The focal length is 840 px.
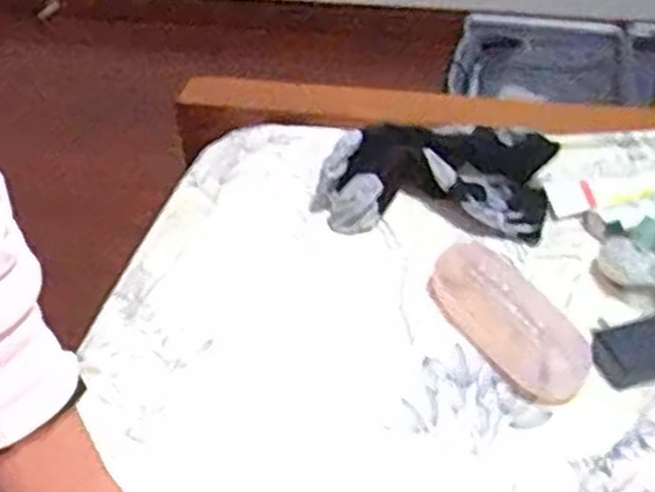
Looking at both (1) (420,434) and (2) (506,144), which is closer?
(1) (420,434)

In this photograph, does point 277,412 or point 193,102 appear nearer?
point 277,412

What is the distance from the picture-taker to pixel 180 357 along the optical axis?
0.655m

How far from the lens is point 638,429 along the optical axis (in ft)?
1.901

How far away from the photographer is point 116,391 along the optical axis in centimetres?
63.0

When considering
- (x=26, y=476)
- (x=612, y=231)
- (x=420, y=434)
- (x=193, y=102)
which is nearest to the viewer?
(x=26, y=476)

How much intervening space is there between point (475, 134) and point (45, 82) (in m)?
0.573

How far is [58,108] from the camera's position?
107.7 cm

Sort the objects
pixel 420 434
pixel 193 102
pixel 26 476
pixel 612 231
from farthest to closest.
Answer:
1. pixel 193 102
2. pixel 612 231
3. pixel 420 434
4. pixel 26 476

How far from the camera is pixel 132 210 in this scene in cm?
104.4

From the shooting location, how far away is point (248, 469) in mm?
589

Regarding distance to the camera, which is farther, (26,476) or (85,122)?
(85,122)

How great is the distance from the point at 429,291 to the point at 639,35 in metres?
2.043

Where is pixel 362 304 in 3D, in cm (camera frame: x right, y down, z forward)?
(2.9, 4.9, 70.8)

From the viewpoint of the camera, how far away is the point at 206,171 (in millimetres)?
888

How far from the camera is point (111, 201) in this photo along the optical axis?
1.057 m

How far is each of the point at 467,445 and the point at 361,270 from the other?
0.196m

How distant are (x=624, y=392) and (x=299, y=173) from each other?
0.359 meters

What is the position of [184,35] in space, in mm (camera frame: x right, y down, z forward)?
(-186, -275, 1102)

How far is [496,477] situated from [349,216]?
0.948ft

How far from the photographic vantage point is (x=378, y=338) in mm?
677

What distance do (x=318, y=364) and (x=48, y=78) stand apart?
62.6cm

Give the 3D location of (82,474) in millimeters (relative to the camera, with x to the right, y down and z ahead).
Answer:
(-123, 115, 427)
